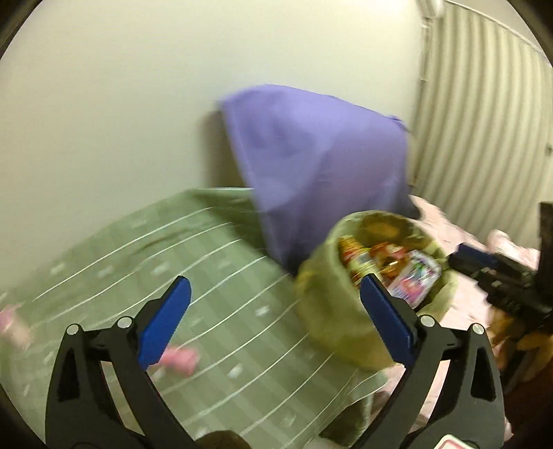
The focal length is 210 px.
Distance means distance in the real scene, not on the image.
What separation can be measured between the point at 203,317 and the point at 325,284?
189 mm

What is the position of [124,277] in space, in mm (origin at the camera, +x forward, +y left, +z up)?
(284, 252, -96)

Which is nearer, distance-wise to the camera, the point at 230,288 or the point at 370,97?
the point at 230,288

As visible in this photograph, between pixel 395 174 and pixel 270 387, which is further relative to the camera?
pixel 395 174

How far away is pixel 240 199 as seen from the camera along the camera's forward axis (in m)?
0.370

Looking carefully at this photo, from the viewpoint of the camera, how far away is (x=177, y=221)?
13.52 inches

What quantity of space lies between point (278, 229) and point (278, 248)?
41 millimetres

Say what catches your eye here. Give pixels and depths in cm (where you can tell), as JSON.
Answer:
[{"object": "ribbed curtain", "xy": [484, 121]}, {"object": "green checked blanket", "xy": [207, 259], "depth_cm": 33.5}, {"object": "yellow-green trash bag", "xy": [328, 317], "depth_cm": 26.2}, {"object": "pink scrap", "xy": [181, 359], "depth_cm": 20.6}]

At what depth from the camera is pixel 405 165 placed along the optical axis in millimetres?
859

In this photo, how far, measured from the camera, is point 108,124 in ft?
0.705

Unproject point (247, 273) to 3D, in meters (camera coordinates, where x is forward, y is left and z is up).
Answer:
(0.343, 0.044, -0.086)

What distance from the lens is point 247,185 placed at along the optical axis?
38.7 centimetres

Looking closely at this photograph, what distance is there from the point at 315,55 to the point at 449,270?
0.556 meters

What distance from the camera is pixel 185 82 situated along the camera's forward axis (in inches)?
10.53

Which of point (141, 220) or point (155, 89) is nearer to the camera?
point (155, 89)

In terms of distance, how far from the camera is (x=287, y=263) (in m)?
0.428

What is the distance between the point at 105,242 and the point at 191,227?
162mm

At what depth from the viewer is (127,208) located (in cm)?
30.1
